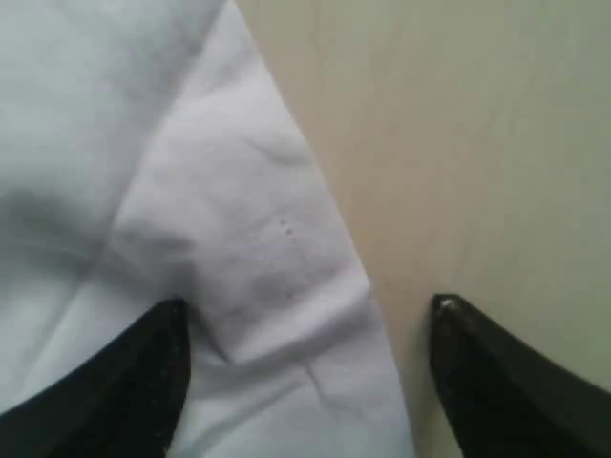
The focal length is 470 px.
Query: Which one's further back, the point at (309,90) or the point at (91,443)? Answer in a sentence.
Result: That would be the point at (309,90).
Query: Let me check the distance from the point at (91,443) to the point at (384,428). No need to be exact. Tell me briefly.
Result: Close to 3 inches.
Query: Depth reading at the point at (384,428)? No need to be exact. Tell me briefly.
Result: Approximately 5 inches.
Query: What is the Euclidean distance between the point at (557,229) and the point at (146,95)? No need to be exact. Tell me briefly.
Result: 4 inches
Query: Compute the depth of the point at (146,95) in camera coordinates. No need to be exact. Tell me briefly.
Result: Around 4 inches.
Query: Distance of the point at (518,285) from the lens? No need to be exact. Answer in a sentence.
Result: The camera is 5 inches from the point at (518,285).
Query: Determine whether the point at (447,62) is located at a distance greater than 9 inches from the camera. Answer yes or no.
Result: no
